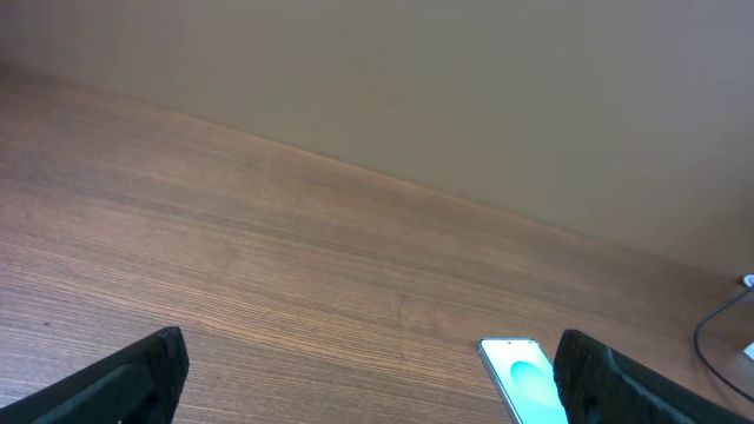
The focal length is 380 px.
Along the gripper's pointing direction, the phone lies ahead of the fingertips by 18cm.
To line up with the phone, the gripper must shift right.
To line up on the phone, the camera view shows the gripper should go down.
